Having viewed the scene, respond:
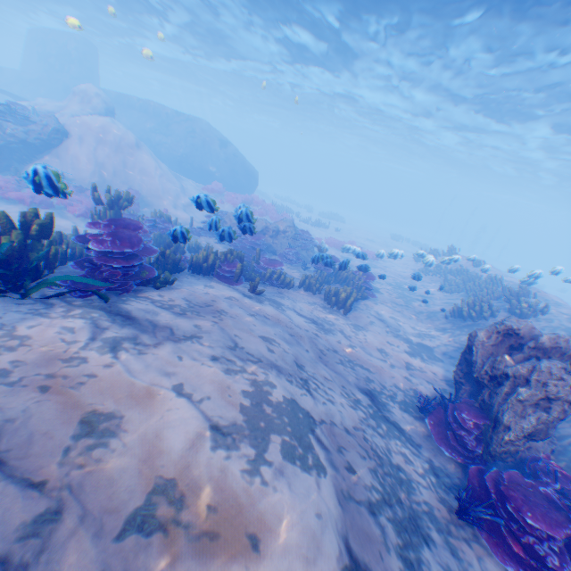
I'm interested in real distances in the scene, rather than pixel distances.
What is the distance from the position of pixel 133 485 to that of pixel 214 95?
59.2m

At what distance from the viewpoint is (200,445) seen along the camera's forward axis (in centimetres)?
259

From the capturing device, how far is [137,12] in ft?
78.3

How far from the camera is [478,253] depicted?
192 ft

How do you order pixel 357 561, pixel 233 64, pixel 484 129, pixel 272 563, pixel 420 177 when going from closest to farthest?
pixel 272 563 < pixel 357 561 < pixel 484 129 < pixel 233 64 < pixel 420 177

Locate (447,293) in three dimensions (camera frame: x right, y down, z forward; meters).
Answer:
(8.93, 0.42, 15.75)

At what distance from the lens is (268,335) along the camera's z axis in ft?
18.4

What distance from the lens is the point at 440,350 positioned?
9773 millimetres

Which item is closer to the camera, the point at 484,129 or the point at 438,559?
the point at 438,559

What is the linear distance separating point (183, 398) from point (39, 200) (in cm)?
1398

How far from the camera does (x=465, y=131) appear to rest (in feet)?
94.4

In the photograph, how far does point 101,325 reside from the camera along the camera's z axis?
395 cm

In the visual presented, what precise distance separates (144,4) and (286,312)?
28373 mm

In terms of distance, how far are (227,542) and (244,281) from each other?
7581 mm

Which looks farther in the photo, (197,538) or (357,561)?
(357,561)

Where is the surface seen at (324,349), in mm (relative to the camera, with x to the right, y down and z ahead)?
(934, 1534, 6867)

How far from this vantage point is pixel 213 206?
287 inches

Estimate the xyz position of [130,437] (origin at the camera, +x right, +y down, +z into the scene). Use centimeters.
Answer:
(-132, 130, 244)

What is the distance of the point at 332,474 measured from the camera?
123 inches

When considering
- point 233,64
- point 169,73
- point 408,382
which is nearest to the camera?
point 408,382

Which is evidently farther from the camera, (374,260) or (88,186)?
(374,260)

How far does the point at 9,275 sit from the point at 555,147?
124 ft

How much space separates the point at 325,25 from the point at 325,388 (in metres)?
21.5
